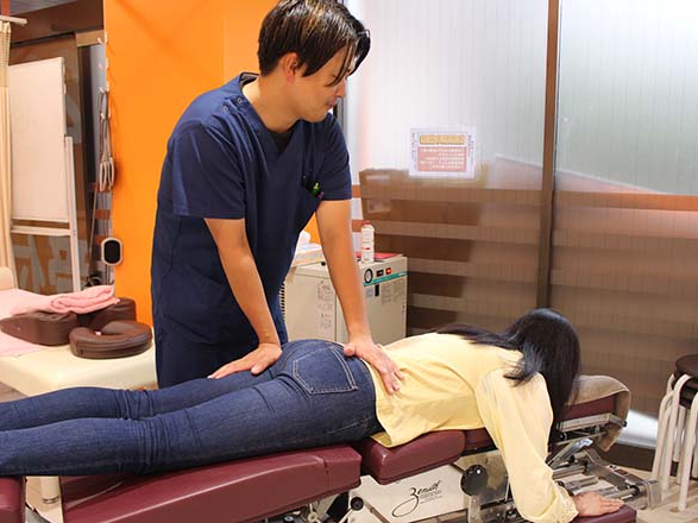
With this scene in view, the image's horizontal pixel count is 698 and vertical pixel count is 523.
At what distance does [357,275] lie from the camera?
1608 millimetres

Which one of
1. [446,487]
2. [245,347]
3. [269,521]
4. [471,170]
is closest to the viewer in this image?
[269,521]

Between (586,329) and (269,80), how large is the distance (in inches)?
72.9

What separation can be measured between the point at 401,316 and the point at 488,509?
1420 millimetres

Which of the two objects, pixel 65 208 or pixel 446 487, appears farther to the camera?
pixel 65 208

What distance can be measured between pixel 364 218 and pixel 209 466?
6.76ft

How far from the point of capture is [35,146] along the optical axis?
11.5 feet

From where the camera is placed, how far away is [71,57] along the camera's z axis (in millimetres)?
3860

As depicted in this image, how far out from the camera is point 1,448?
3.47ft

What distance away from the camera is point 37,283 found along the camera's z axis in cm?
442

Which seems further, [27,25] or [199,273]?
[27,25]

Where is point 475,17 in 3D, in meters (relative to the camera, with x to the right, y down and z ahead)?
(0.53, -1.03, 2.76)

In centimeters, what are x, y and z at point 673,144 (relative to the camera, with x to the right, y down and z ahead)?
(118, -43, 240)

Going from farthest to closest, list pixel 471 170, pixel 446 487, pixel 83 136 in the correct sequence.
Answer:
pixel 83 136
pixel 471 170
pixel 446 487

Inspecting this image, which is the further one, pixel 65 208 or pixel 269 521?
pixel 65 208

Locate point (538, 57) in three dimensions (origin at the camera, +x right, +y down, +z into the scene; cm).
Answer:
(76, -82, 264)

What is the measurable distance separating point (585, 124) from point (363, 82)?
1039mm

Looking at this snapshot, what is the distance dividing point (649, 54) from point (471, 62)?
70cm

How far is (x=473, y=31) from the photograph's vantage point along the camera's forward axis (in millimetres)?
2774

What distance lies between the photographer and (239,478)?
1.17 m

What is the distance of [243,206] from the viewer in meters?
1.37

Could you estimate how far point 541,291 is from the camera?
8.90ft

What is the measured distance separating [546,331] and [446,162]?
4.95 feet
